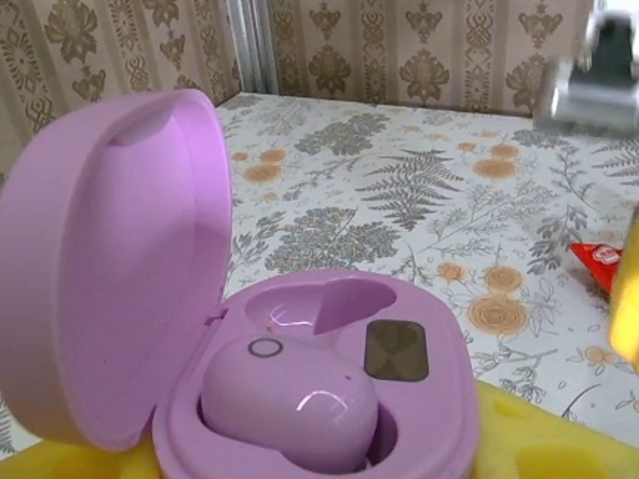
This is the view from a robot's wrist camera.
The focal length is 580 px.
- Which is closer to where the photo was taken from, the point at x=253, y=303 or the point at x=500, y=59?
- the point at x=253, y=303
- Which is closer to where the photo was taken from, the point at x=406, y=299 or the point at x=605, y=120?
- the point at x=406, y=299
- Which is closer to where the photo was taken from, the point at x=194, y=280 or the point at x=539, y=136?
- the point at x=194, y=280
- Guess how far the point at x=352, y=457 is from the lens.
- 6.4 cm
